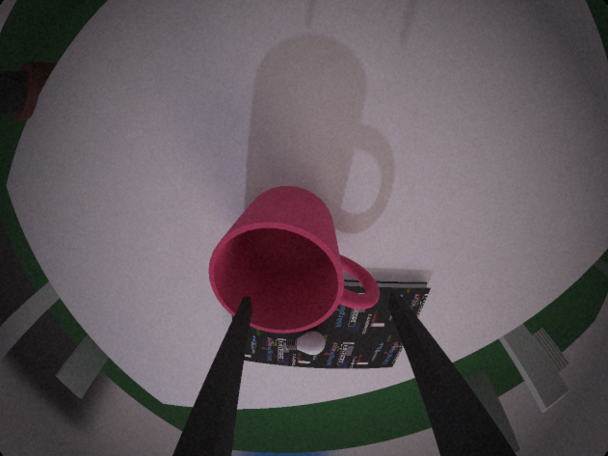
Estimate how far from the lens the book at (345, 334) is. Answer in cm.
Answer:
22.3 cm
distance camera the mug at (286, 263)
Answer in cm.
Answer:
19.9 cm
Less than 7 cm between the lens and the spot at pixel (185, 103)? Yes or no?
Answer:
no
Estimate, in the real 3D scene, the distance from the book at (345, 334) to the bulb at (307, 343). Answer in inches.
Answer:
1.7 in
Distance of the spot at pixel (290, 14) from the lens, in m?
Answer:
0.123 m
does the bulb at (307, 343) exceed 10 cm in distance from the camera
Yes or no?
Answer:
yes
